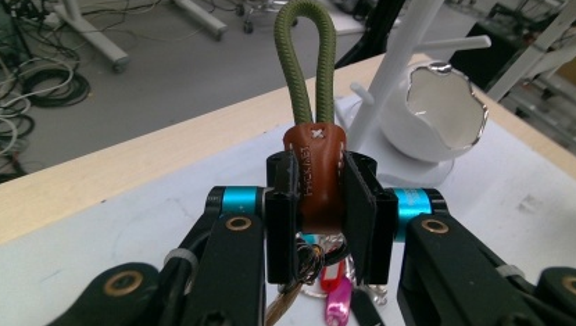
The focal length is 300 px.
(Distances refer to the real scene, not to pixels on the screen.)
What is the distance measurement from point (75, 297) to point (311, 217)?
238 mm

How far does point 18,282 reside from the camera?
232mm

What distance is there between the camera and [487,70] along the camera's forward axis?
5.972 feet

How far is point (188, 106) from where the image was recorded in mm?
1283

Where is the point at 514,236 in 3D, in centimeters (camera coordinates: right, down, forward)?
(28.9, 9.4, 38.0)

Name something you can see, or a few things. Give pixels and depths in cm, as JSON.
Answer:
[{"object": "keychain", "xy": [312, 176], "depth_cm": 9.9}]

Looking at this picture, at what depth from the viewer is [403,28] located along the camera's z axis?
8.47 inches

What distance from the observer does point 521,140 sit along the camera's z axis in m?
0.556

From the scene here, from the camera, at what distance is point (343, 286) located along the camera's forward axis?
0.276 metres

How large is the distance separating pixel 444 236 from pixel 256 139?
1.084ft

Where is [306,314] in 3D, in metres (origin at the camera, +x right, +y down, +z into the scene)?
(0.016, 0.134, 0.265)

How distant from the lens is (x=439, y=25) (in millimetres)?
2493

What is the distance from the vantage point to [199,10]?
1663 mm

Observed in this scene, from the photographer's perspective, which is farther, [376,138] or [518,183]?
[518,183]

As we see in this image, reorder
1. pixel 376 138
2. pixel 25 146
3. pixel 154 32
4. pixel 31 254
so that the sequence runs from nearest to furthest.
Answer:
pixel 31 254 → pixel 376 138 → pixel 25 146 → pixel 154 32

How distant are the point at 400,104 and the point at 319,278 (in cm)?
21.5

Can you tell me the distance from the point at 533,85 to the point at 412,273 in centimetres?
280.3

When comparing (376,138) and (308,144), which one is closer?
(308,144)
